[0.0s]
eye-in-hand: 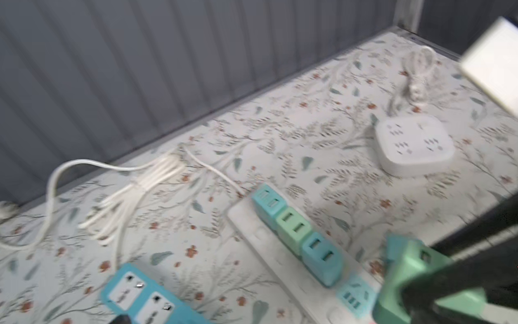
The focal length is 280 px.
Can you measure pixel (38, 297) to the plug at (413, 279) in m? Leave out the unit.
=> 0.472
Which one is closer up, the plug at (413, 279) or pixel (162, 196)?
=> plug at (413, 279)
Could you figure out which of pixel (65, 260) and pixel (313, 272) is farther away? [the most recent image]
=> pixel (65, 260)
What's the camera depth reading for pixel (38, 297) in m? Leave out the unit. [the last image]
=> 0.390
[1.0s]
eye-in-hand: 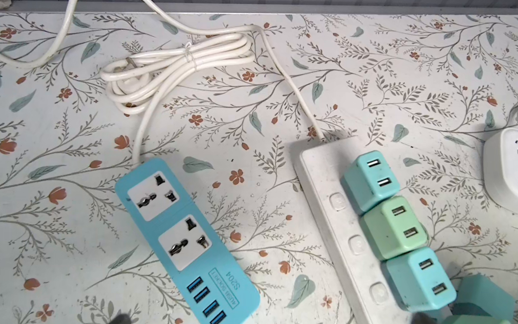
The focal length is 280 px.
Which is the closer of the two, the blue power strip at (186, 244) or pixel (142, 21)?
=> blue power strip at (186, 244)
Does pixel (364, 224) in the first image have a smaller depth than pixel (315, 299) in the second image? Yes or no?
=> no
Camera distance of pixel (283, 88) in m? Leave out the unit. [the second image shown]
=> 0.362
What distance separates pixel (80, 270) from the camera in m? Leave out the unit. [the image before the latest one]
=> 0.406
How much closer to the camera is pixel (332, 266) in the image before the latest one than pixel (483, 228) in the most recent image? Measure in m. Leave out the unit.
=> 0.045
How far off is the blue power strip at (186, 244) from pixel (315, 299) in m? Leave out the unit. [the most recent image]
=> 0.131
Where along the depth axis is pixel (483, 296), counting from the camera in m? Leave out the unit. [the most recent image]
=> 0.251
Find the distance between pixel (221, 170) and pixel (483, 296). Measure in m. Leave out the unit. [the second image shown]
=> 0.282
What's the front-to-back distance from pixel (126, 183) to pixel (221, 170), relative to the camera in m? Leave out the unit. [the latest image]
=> 0.049
